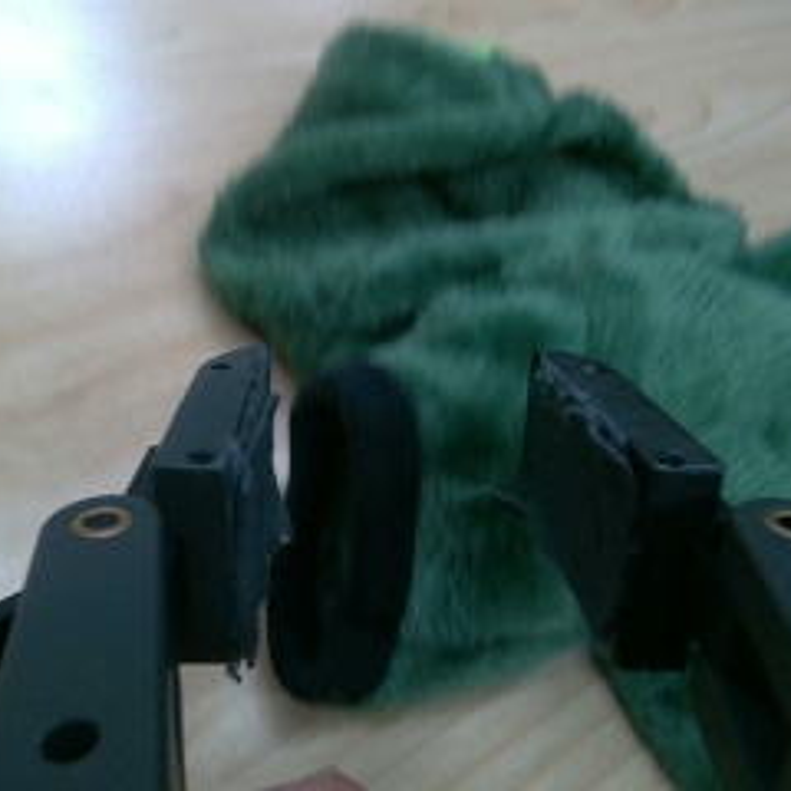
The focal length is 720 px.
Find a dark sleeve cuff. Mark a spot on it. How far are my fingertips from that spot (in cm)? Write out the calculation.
Where the fingertips would meet: at (390, 443), depth ≈ 11.4 cm
Dark sleeve cuff: at (344, 528), depth ≈ 10.3 cm
Ahead = object depth − fingertip depth = 10.3 − 11.4 = -1.1 cm
Right of the fingertips ≈ -0.8 cm
Down from the fingertips ≈ 1.2 cm
Distance = √(ahead² + right² + down²) = √((-1.1)² + (-0.8)² + 1.2²) = 1.8 cm
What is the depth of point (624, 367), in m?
0.13
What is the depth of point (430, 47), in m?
0.17
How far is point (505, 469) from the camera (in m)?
0.12
